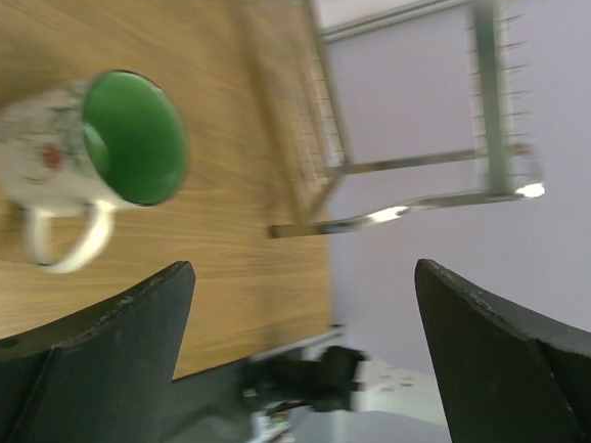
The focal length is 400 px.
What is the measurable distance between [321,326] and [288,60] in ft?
1.78

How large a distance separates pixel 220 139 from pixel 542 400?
21.39 inches

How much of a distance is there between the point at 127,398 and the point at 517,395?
87mm

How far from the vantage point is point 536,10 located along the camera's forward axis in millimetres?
805

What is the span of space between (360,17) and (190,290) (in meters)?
1.00

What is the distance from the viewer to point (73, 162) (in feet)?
0.86

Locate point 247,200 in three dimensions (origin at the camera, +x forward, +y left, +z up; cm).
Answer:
(62.0, 7.4, 3.4)

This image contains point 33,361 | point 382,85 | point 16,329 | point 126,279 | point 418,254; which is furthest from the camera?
point 382,85

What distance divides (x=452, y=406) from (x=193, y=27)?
556 millimetres

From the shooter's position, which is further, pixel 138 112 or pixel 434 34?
pixel 434 34

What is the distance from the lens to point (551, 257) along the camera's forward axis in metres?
0.75

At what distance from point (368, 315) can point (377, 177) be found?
0.32 m

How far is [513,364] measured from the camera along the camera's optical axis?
0.08m

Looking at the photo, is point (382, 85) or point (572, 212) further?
point (382, 85)

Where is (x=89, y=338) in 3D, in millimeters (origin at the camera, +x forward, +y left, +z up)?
(81, 42, -23)

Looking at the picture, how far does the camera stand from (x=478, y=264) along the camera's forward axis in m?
0.80

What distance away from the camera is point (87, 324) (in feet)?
0.29

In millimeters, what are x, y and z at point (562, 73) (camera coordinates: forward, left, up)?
(772, -536, 297)

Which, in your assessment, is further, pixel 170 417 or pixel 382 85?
pixel 382 85

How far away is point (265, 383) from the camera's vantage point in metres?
0.59

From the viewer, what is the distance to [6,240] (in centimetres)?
31.0

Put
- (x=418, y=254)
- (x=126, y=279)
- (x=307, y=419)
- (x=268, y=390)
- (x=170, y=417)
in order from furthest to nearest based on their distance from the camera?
(x=418, y=254)
(x=307, y=419)
(x=268, y=390)
(x=170, y=417)
(x=126, y=279)

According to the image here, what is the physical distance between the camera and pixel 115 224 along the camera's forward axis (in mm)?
399
